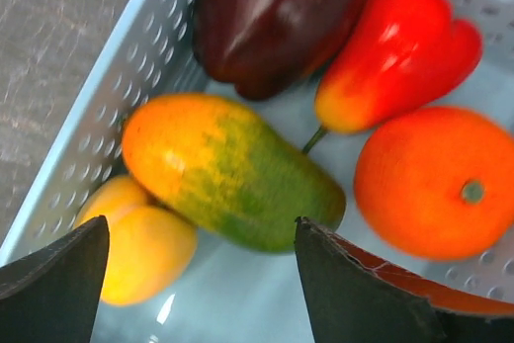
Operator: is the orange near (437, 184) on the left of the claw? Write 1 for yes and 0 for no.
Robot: 0
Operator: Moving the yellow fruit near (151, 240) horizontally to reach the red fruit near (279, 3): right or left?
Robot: Right.
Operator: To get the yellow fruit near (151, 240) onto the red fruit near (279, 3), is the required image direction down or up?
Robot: Up.
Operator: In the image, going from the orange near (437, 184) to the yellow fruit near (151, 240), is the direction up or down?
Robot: Down.
